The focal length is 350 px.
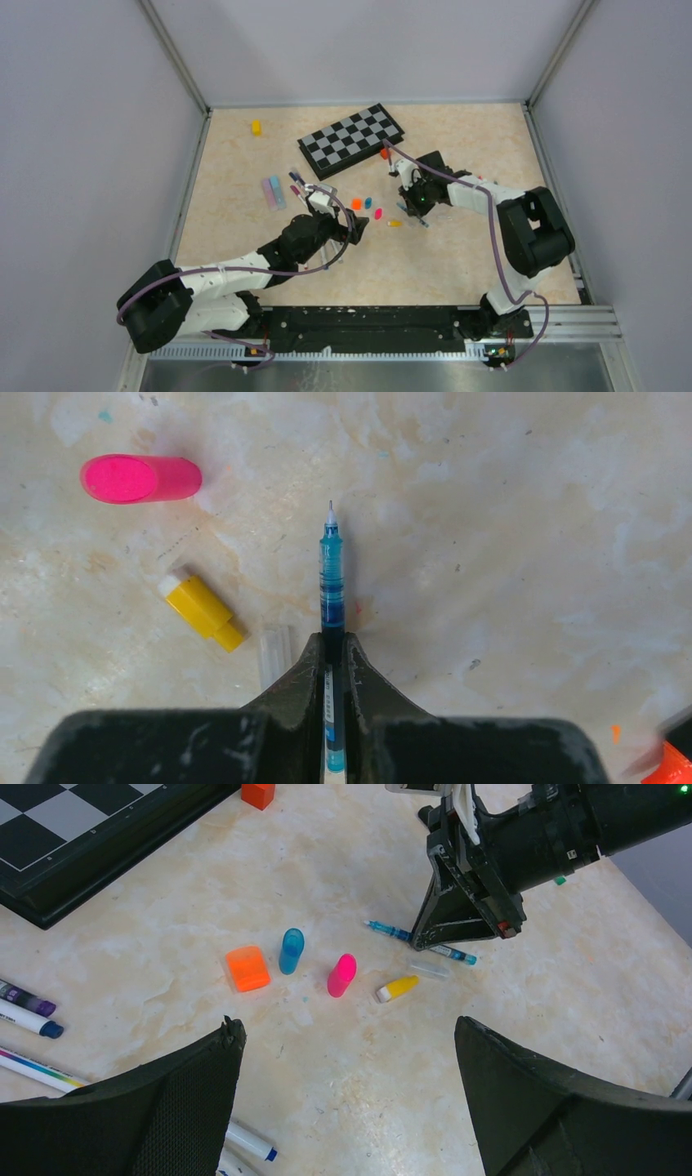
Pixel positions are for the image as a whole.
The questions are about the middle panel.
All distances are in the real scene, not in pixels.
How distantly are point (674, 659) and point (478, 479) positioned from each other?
11.4 centimetres

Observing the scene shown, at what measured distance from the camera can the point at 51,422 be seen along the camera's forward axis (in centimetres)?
13.6

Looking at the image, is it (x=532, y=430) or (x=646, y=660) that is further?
(x=646, y=660)

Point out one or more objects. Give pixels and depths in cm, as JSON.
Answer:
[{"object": "blue pen", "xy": [330, 567], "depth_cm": 13.6}]

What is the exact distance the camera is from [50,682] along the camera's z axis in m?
0.17

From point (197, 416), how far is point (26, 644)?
0.458ft

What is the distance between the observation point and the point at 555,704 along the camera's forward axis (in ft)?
0.52

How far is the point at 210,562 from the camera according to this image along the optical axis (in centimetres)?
14.9

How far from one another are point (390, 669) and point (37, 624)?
0.17 m

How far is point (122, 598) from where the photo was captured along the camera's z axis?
0.516 feet

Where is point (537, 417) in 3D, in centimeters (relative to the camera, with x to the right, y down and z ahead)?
(6.8, -6.1, 12.3)

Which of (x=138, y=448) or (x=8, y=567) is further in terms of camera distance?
(x=8, y=567)

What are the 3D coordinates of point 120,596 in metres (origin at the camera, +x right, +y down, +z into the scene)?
(-0.101, 0.003, 0.157)

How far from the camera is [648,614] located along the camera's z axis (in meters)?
0.14

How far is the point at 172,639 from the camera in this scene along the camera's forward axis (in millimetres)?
162

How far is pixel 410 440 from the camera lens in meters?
0.13

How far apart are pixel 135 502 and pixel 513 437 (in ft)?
0.43
